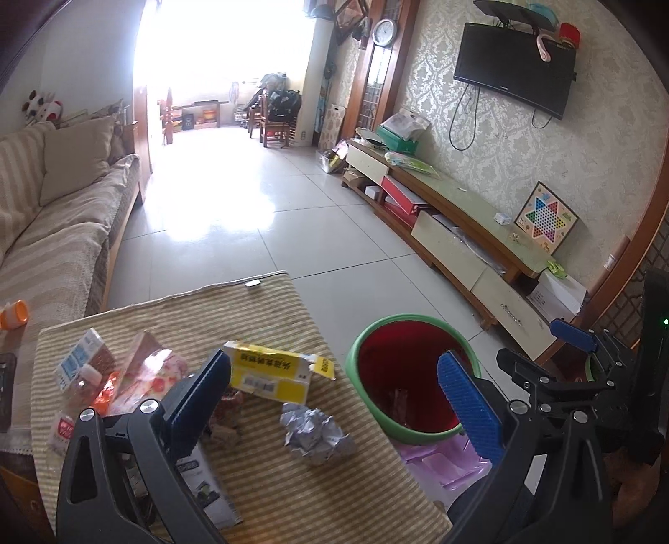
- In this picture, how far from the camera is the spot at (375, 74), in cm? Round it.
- ~171 centimetres
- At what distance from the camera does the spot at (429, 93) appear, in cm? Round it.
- ~142 centimetres
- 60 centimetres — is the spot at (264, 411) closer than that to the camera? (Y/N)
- Y
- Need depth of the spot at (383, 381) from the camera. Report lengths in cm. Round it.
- ~57 centimetres
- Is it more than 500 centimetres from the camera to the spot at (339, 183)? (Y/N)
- N
